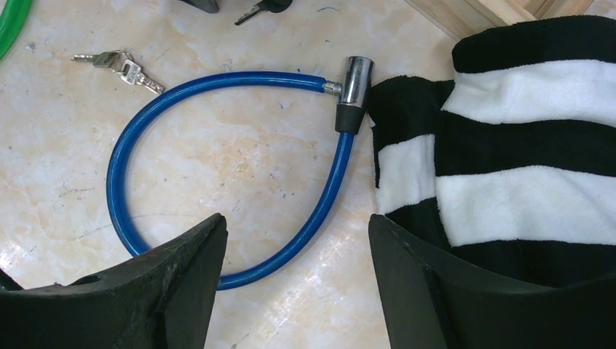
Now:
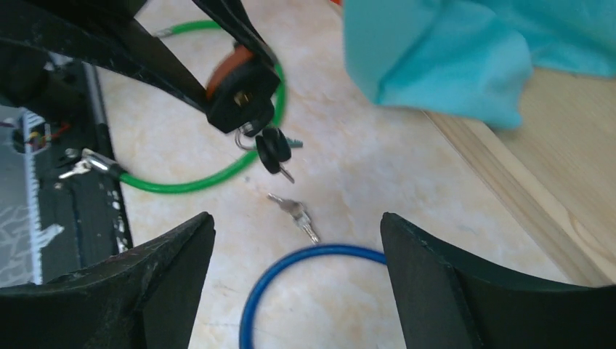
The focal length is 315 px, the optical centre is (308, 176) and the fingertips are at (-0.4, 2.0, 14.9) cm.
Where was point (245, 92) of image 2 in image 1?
out of view
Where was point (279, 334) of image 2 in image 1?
[164, 210]
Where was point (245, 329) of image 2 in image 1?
[120, 222]
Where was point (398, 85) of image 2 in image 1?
out of view
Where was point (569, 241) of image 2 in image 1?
out of view
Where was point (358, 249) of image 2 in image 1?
[213, 79]
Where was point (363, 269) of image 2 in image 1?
[229, 100]
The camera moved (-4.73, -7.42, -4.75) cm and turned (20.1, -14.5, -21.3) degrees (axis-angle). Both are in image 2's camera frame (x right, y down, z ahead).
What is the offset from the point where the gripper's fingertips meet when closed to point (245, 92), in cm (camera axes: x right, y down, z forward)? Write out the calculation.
Same point in image 1: out of view, so can't triangulate
Depth by eye ≈ 17.1 cm
Right of the camera = (x − centre x) × depth ÷ focal length = (245 − 308) × 17.1 ÷ 315 = -3.4 cm
Down from the camera = (y − centre y) × depth ÷ focal length = (92 − 176) × 17.1 ÷ 315 = -4.6 cm
From the fingertips = (right, down, depth) − fingertips = (-3.4, -4.6, 17.1) − (-0.4, 2.0, 14.9) = (-3.0, -6.6, 2.2) cm
Is that point where the fingertips would close? no
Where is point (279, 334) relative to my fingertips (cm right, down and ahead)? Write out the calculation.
Same point in image 1: (164, 210)
Lens distortion: small
Without the rotation = (164, 210) rotated by (-20.1, 14.5, 21.3) degrees = (222, 279)
Disparity in x = 222 − 279 = -57 px
Pixels from centre = 222 − 308 = -86 px
Depth = (focal length × move right − pixels from centre × move ahead) ÷ disparity = (315 × (-4.73) − (-86) × (-4.75)) ÷ (-57) = (-1489.95 − 408.5) ÷ (-57) = -1898.45 ÷ (-57) = 33.3 cm
Right of the camera = (x − centre x) × depth ÷ focal length = (279 − 308) × 33.3 ÷ 315 = -3.1 cm
Down from the camera = (y − centre y) × depth ÷ focal length = (334 − 176) × 33.3 ÷ 315 = 16.7 cm
From the fingertips = (right, down, depth) − fingertips = (-3.1, 16.7, 33.3) − (-0.4, 2.0, 14.9) = (-2.7, 14.7, 18.4) cm
Is that point where the fingertips would close? no
